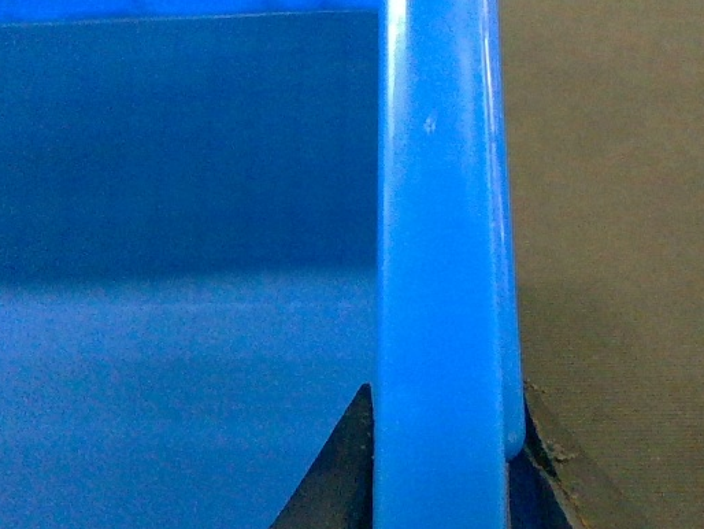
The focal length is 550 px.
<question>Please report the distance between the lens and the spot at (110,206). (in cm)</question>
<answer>25.8 cm</answer>
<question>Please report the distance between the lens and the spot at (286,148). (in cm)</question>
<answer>25.4 cm</answer>
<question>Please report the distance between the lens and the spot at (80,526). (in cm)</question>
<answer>21.4 cm</answer>
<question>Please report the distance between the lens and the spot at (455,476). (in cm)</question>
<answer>6.3 cm</answer>
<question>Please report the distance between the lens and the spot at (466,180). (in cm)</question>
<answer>7.2 cm</answer>
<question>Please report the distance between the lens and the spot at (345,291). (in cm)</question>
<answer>23.3 cm</answer>
